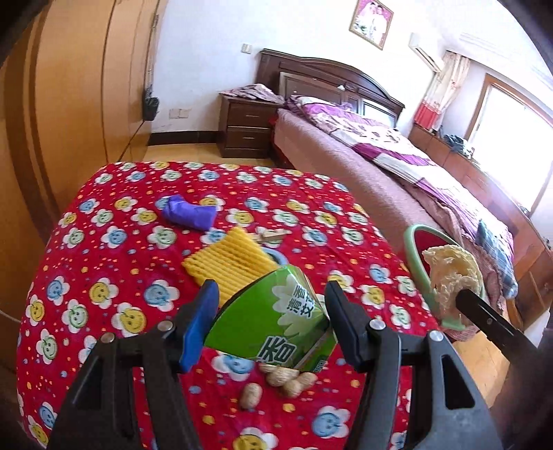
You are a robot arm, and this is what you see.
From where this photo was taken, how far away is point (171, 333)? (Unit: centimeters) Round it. 7
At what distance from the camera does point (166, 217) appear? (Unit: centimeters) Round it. 26
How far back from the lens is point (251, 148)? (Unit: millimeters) 1700
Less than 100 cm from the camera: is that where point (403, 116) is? no
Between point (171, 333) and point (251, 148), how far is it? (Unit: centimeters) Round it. 179
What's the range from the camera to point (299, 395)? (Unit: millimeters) 150
